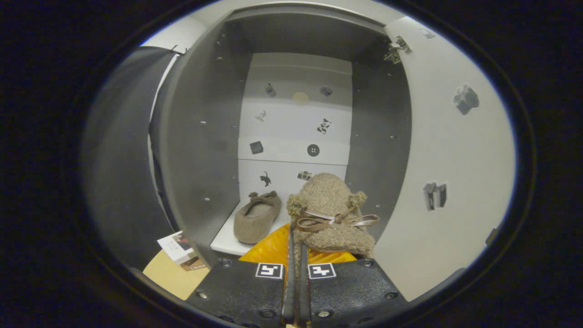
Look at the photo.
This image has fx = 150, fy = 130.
Prompt: I need the actual distance from the spot at (368, 110) to the spot at (355, 146), not the on-screen one. (Unit: cm)
Response: Close to 12.9 cm.

Prompt: How much farther from the camera is the spot at (294, 117) than the spot at (368, 110)? (Unit: cm)
Response: Close to 10.5 cm.

Prompt: Please tell me the depth of the spot at (275, 175) as seen from the camera. (Unit: cm)
Response: Its depth is about 46.8 cm.

Prompt: How far from the camera would you say the spot at (255, 111) is? (Unit: cm)
Response: I'd estimate 42.0 cm.

Prompt: How long would a straight line from the spot at (278, 182) to the spot at (294, 117) be? (Unit: cm)
Response: Around 24.1 cm, point to point.

Prompt: Estimate how far from the lens the spot at (355, 146) is. (Unit: cm)
Response: It's 41.0 cm away.

Prompt: How far from the spot at (255, 111) is the spot at (257, 158)? (Unit: cm)
Response: Somewhere around 16.8 cm.

Prompt: Give the depth of the spot at (257, 158) relative to the camera. (Unit: cm)
Response: 45.2 cm, roughly.

